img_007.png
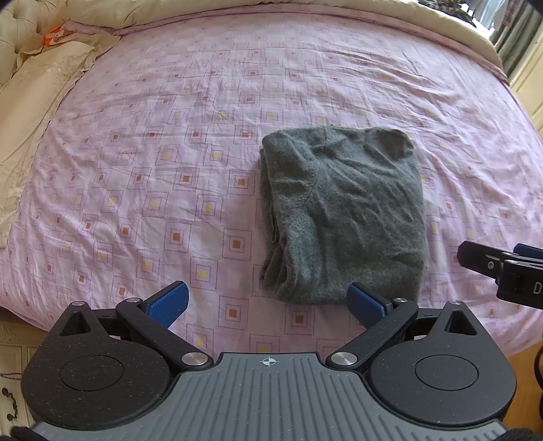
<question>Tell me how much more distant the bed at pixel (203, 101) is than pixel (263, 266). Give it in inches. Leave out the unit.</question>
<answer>4.1</answer>
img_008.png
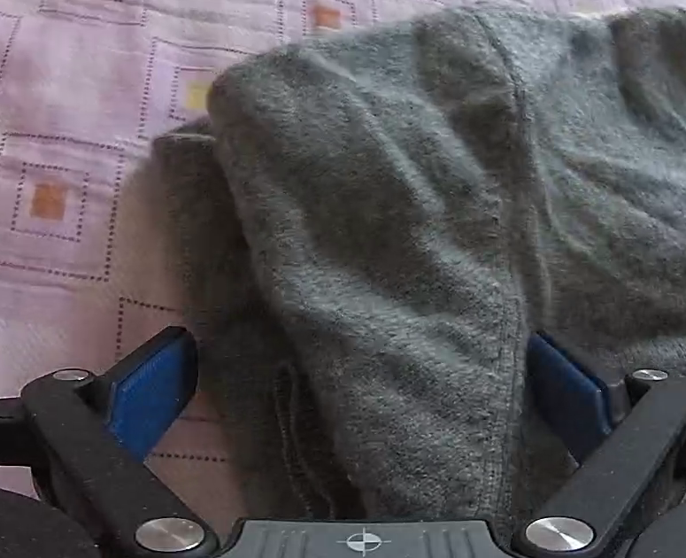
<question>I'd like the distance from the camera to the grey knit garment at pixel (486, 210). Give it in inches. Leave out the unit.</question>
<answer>6.4</answer>
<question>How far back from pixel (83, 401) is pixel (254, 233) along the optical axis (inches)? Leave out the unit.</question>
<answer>2.3</answer>
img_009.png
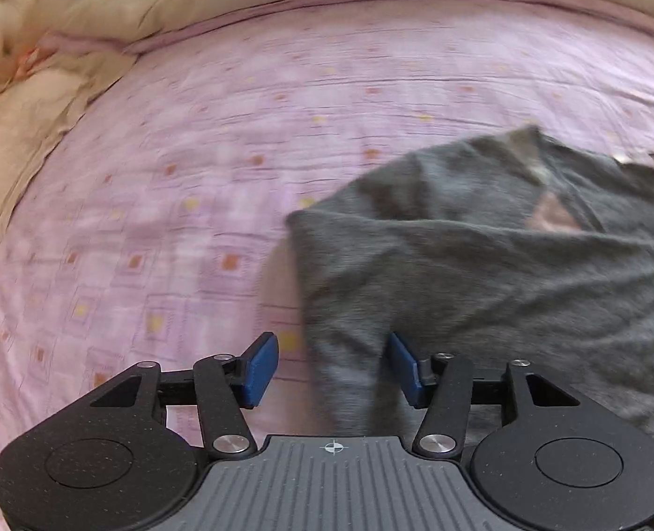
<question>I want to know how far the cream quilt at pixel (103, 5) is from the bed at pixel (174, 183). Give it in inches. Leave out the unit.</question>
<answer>20.4</answer>
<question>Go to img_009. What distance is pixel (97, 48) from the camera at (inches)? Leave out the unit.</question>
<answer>17.6</answer>
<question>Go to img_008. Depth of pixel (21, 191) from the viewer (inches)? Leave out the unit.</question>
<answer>6.5</answer>
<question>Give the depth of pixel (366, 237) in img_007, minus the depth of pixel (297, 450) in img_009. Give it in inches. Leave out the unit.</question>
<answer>8.5</answer>
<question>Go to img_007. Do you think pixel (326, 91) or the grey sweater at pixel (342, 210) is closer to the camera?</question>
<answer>grey sweater at pixel (342, 210)</answer>
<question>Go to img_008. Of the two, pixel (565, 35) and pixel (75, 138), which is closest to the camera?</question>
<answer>pixel (75, 138)</answer>
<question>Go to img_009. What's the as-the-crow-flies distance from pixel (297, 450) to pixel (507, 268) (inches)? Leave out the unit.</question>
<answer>5.4</answer>
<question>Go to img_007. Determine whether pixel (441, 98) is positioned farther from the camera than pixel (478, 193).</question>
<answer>yes</answer>
